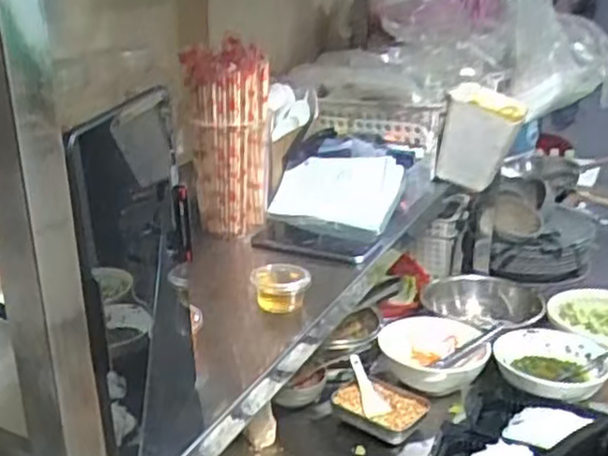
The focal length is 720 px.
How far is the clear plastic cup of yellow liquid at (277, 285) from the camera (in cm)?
73.9
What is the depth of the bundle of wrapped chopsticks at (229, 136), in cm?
88.3
